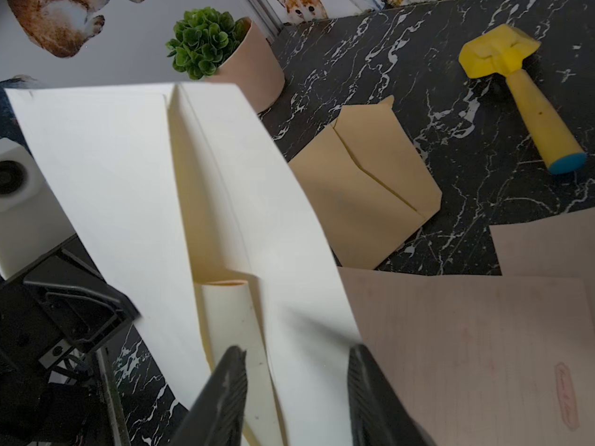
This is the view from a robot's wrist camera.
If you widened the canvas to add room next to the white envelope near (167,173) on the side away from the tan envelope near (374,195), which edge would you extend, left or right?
Left
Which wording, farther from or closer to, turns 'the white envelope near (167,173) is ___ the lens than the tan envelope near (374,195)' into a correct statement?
Closer to
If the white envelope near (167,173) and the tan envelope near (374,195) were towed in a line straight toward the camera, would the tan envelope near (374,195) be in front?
No
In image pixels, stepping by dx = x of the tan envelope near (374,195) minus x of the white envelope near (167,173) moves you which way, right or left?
Right
